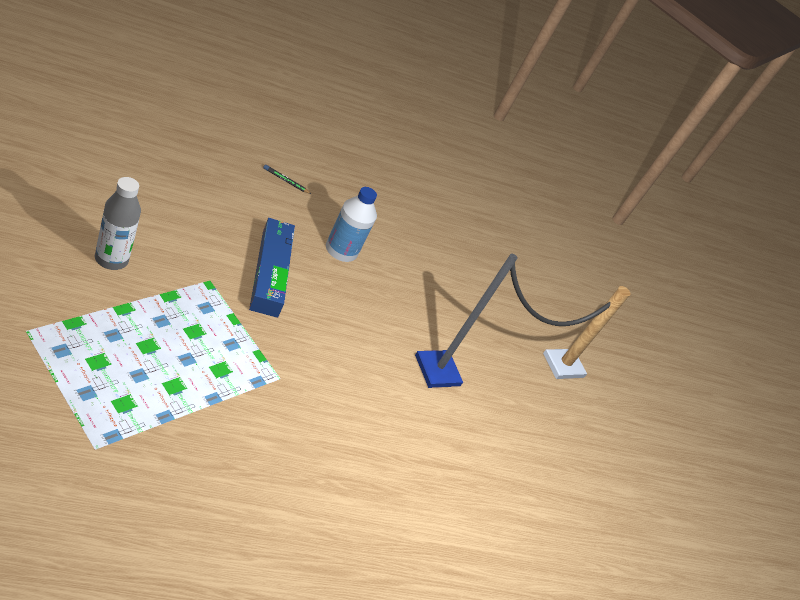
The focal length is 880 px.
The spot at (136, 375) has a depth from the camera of 1.24 m.
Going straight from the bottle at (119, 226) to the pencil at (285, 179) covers 0.42 m.
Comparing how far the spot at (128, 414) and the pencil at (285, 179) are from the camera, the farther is the pencil at (285, 179).
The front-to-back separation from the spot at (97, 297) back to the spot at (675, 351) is 0.45 m.
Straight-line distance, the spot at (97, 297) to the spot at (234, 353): 0.22 m.
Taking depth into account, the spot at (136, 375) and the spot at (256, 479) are 0.23 m apart.
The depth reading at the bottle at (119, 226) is 1.28 m.
